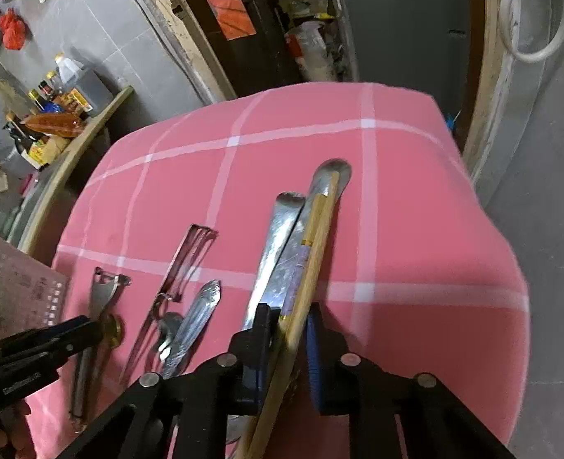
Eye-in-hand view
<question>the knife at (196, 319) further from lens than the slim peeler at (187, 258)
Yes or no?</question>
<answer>No.</answer>
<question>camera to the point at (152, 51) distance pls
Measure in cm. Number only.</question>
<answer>45.7</answer>
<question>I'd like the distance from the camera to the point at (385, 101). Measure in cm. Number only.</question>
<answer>15.3</answer>
